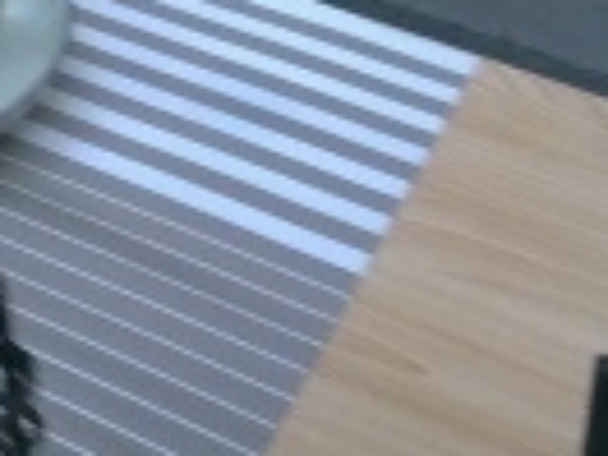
Operator: How distant is the spot at (71, 310) from the spot at (131, 278)? (in meters) Format: JSON
Robot: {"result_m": 0.026}
Operator: In three-dimensional space, how far apart are the spot at (338, 403) and the spot at (435, 186)? (in meters) Format: JSON
Robot: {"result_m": 0.116}
Operator: Between the spot at (596, 6) and the spot at (57, 301), how far is it? (in meters) Format: JSON
Robot: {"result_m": 1.443}
